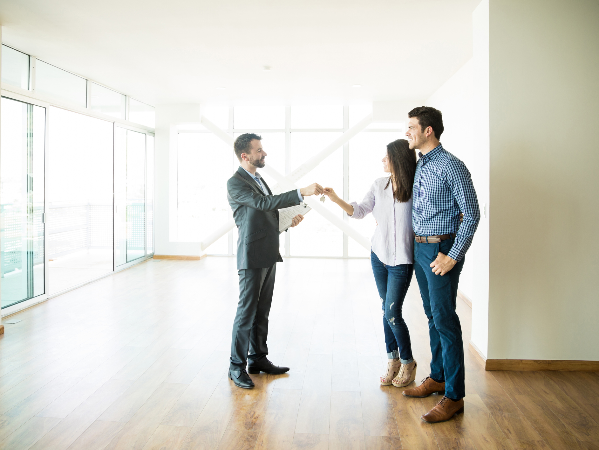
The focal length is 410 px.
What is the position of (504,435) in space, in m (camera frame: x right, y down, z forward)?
(1.07, 1.10, 2.14)

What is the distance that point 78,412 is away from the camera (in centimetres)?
239

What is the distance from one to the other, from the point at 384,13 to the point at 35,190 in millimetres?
4138

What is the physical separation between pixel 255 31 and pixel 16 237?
3316 mm

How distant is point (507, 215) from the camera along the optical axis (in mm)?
2919

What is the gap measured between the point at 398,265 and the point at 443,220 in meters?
0.39

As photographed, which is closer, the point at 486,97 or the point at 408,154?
the point at 408,154

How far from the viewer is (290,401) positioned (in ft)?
8.33

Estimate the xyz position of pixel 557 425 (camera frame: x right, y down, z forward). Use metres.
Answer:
(1.41, 1.09, 2.24)

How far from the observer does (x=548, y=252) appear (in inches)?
114

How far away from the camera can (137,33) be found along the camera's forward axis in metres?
3.97

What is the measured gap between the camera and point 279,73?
17.6 ft

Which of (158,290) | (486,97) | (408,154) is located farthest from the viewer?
(158,290)

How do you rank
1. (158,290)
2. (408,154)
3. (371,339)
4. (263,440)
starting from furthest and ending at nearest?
(158,290)
(371,339)
(408,154)
(263,440)

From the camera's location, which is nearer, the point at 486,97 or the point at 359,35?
the point at 486,97

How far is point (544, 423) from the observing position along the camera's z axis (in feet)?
7.43

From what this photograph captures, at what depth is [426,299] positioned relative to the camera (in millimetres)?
2525

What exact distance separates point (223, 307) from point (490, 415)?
9.88 feet

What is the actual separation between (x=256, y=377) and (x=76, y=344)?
1.68 metres

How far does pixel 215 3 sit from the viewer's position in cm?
331

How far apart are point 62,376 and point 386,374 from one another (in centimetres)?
222

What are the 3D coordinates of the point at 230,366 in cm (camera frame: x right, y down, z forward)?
(-47, 96, 281)
